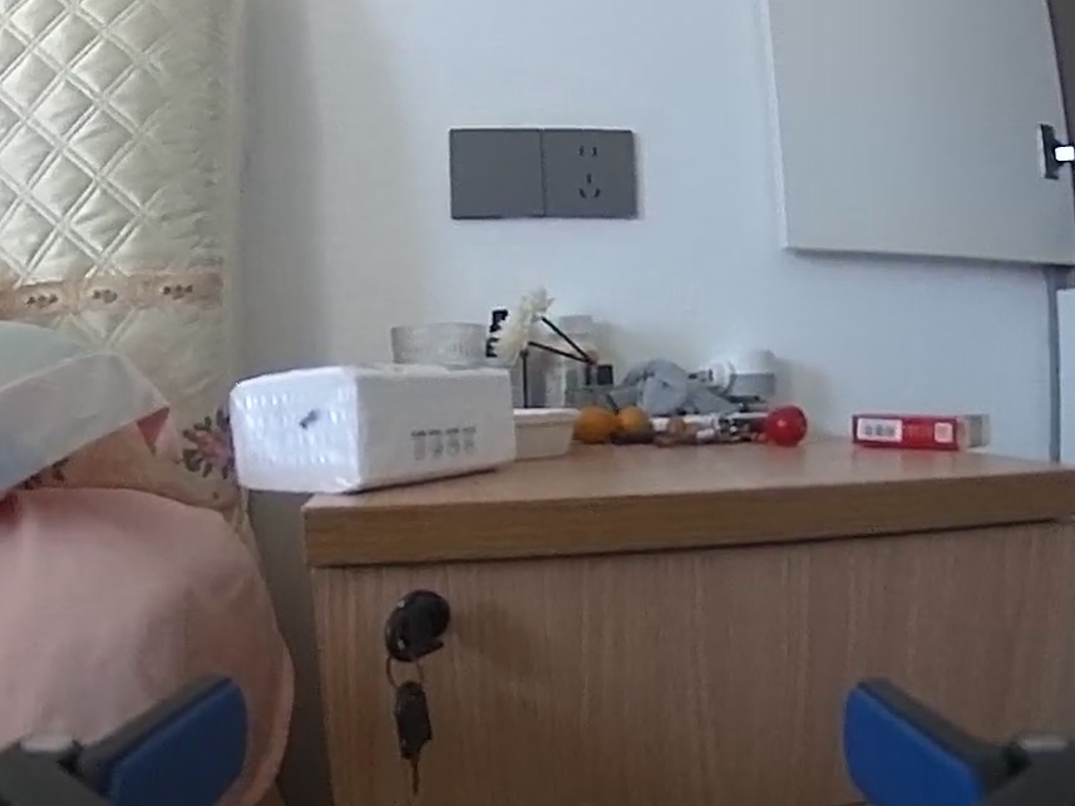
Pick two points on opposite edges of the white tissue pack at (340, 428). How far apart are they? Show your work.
True size: about 15.7 cm
Opposite edges: (234, 436), (513, 417)
Apparent size = sqrt((513 - 234)^2 + (436 - 417)^2) = 280 px
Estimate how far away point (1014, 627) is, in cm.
43.6
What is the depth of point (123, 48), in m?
0.65
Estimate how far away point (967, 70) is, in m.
0.86
